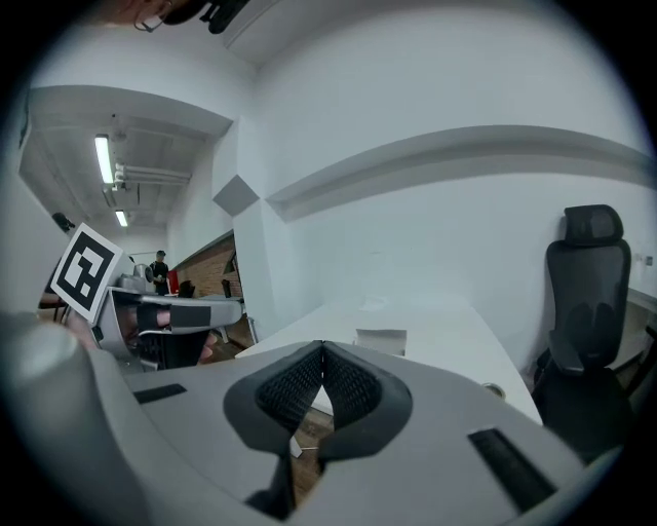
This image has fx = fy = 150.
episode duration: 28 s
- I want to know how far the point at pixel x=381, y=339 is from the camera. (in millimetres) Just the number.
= 437
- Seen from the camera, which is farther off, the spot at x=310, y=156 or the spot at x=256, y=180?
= spot at x=256, y=180
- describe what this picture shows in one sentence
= A fisheye view from a gripper with dark textured fingers, facing a white table in a white-walled room, with a black office chair on the right and another room visible on the left.
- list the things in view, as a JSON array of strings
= ["gripper fingers", "white table", "black office chair", "black and white square marker", "small white object on table", "ceiling lights", "person in dark clothes", "white walls"]
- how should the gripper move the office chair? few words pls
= Push it gently, don't lift it.
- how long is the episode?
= 28 s
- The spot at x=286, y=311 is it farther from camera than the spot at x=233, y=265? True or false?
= false
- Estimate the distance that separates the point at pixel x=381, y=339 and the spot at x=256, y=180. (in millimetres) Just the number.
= 1058
